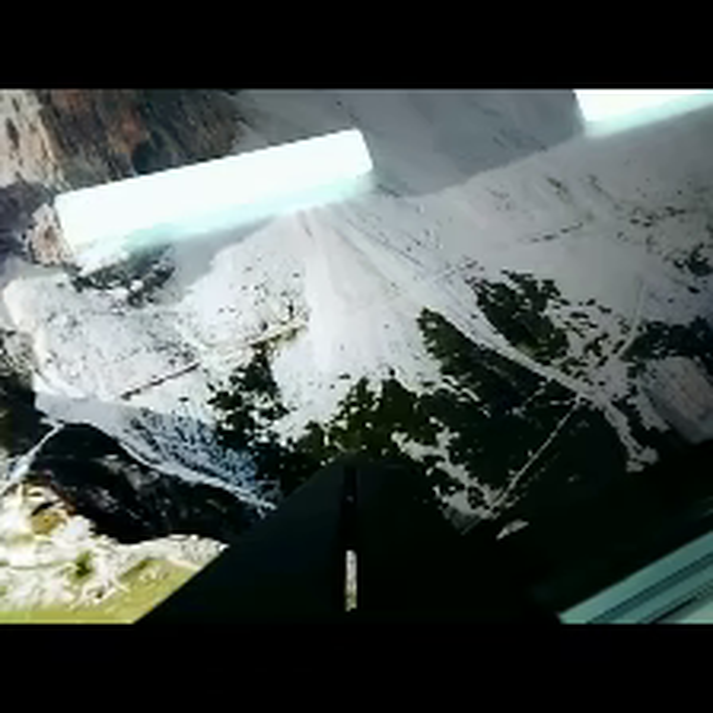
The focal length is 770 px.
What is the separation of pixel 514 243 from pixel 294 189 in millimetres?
149

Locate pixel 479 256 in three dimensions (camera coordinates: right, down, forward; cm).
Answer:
(9.5, -7.2, 49.7)

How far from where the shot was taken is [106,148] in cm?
46.2

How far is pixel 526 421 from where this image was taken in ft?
1.543

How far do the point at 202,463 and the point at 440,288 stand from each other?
0.607 ft

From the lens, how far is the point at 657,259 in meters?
0.529

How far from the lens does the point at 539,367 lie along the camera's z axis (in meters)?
0.485

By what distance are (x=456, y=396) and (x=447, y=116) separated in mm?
201

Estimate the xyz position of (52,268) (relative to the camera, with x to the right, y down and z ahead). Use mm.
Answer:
(-160, -57, 437)

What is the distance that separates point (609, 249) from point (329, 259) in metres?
0.197

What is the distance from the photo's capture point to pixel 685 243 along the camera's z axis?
0.538 metres

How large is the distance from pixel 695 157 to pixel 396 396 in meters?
0.302

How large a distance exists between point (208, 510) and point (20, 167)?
23.1 centimetres

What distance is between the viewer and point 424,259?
1.600 feet

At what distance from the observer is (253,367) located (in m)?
0.443

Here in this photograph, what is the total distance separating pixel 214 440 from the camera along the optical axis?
0.426 metres

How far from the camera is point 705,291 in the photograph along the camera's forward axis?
0.534 meters

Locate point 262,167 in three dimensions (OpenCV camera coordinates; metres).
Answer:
(-0.044, -0.127, 0.483)
